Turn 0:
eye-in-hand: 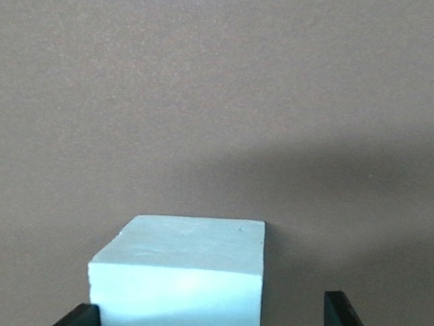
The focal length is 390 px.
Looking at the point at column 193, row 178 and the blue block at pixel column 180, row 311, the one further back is the point at column 193, row 178.
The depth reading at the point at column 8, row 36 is 18.4 cm.
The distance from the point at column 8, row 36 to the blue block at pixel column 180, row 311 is 14.7 cm.
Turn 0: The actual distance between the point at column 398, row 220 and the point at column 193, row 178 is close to 9.8 cm.
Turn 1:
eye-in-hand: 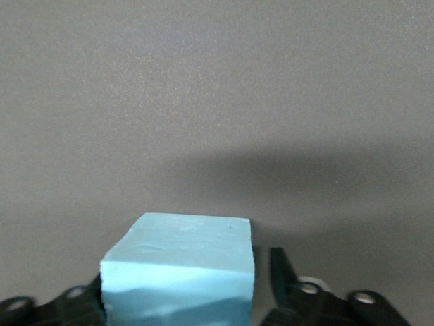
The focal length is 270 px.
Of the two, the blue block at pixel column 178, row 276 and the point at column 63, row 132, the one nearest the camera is the blue block at pixel column 178, row 276.
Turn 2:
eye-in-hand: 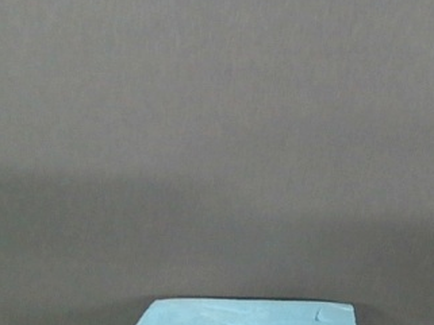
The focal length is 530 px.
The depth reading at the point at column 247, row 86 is 15.1 cm.
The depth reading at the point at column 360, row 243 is 15.2 cm.
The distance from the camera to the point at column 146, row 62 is 15.4 cm.
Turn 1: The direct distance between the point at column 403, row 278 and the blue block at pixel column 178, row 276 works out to 13.7 cm.
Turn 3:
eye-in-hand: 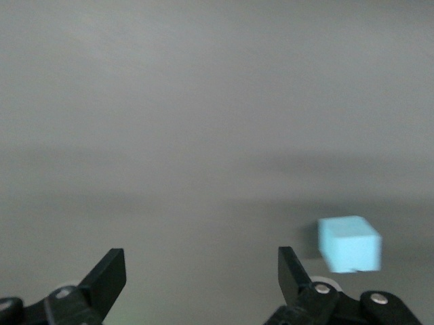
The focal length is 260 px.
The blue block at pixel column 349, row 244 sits 36.2 cm from the camera.
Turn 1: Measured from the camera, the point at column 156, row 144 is 15.6 cm away.
